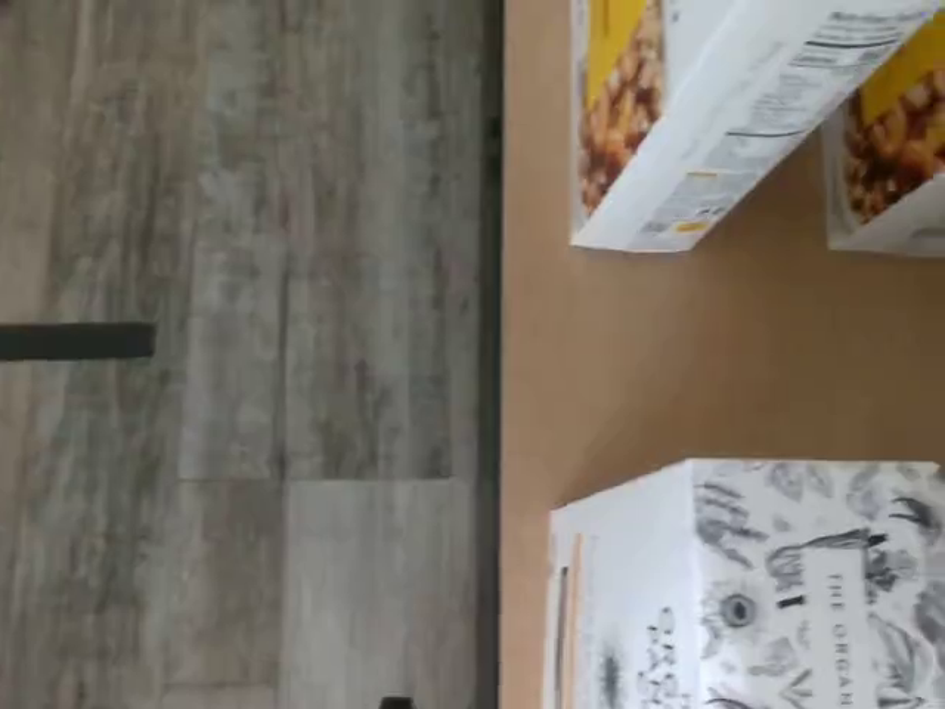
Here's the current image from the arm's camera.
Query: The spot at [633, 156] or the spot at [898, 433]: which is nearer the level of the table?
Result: The spot at [898, 433].
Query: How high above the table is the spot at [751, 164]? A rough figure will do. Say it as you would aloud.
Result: Ten centimetres.
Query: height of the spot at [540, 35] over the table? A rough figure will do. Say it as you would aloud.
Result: Zero centimetres.
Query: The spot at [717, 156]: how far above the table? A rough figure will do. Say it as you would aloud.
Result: Ten centimetres.
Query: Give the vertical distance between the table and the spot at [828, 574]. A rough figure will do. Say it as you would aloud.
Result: Nineteen centimetres.
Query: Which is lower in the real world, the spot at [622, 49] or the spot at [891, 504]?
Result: The spot at [622, 49].
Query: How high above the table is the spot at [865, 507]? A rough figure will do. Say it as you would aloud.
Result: Nineteen centimetres.
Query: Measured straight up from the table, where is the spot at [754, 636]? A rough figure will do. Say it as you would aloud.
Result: Nineteen centimetres.
